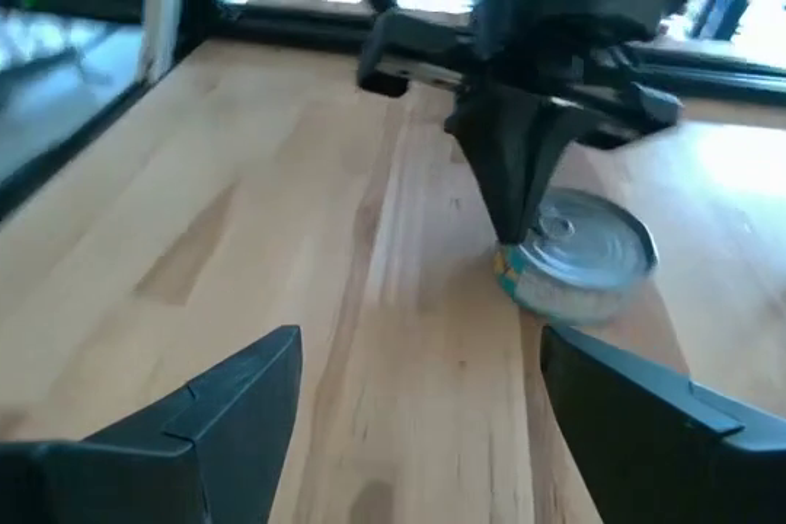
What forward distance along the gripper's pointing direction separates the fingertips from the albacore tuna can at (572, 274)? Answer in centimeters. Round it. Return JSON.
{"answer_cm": 14}

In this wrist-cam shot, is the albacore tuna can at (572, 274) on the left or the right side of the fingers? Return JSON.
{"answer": "right"}

